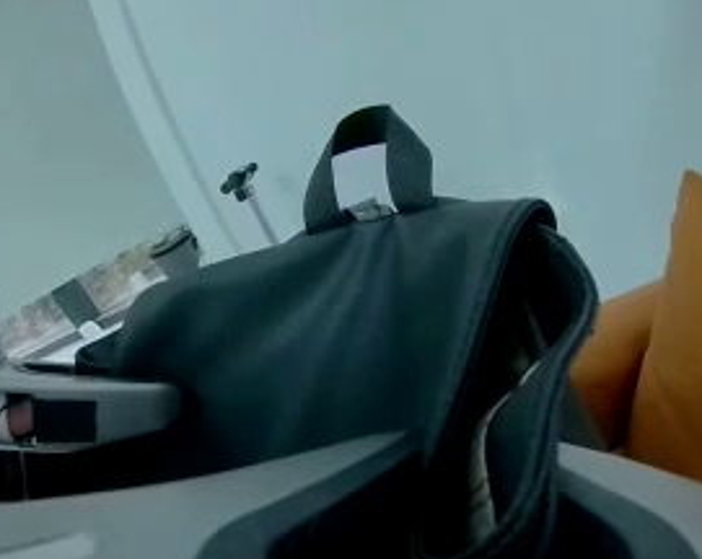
[request] quick check: the spot at pixel <211, 218> or the spot at pixel <198, 402> closer to cam?
[reply] The spot at pixel <198, 402> is the nearer one.
[request] what is distance of the spot at pixel <441, 130> to the camera
(Unit: m)
[reply] The depth is 1.157 m.
[request] From the camera, how far is the spot at pixel <610, 133> (m)?
[reply] Looks like 0.614 m.
